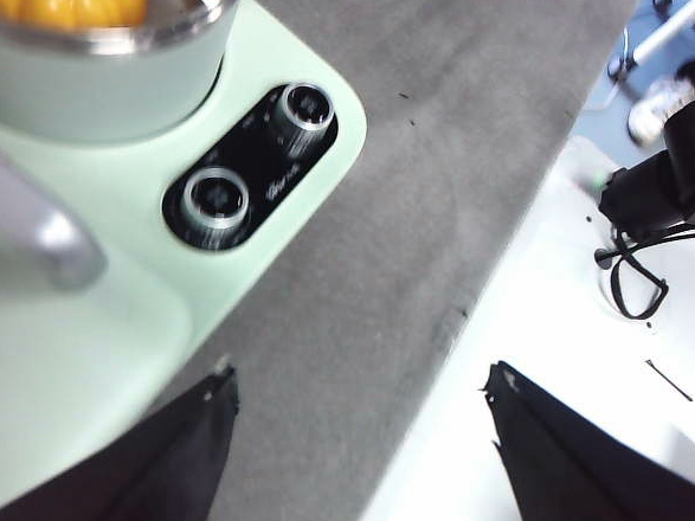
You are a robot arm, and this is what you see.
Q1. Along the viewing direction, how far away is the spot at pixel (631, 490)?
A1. approx. 2.8 in

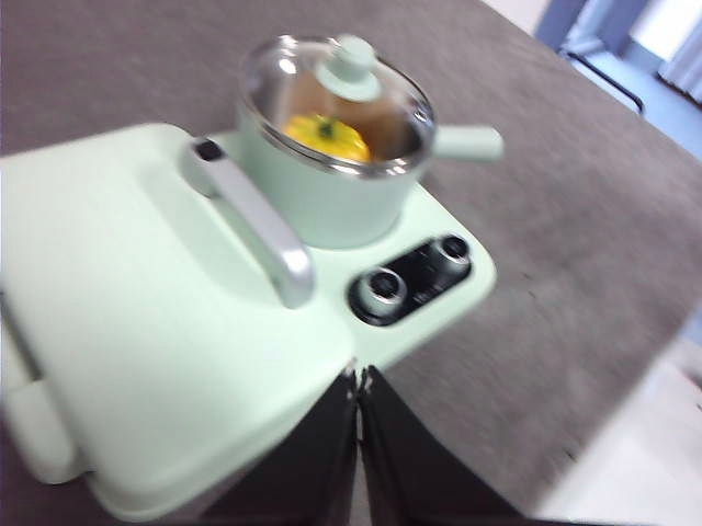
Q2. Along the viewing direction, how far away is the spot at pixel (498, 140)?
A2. approx. 18.4 in

